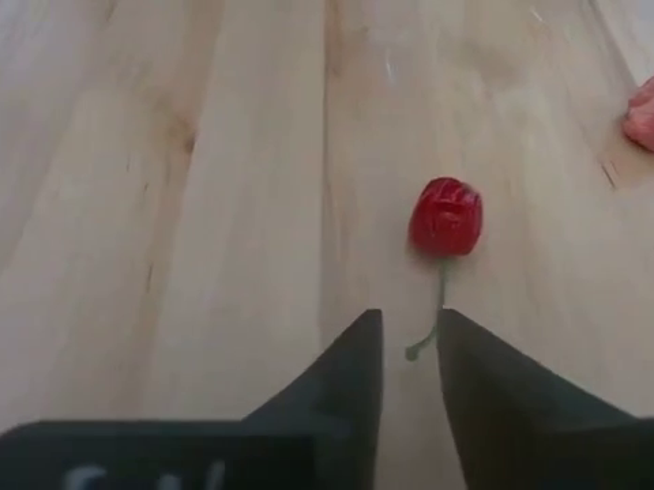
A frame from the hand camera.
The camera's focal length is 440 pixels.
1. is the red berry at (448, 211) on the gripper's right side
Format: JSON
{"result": true}
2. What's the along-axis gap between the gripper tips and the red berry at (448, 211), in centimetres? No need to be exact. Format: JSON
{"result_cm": 3}
